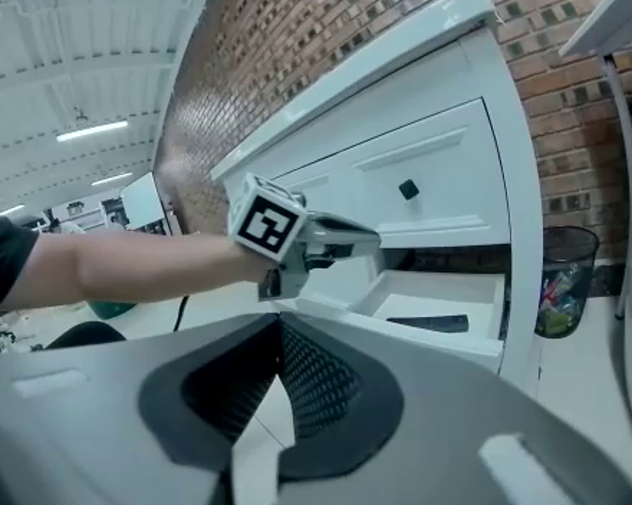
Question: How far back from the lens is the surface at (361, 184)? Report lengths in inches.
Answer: 16.9 in

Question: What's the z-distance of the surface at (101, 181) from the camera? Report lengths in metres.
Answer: 3.206 m

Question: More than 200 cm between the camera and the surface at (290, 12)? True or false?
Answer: false

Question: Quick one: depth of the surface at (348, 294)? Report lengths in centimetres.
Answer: 61.1 cm

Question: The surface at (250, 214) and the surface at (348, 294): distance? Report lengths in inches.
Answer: 17.9 in

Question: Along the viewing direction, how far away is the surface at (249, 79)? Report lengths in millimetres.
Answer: 1115 mm

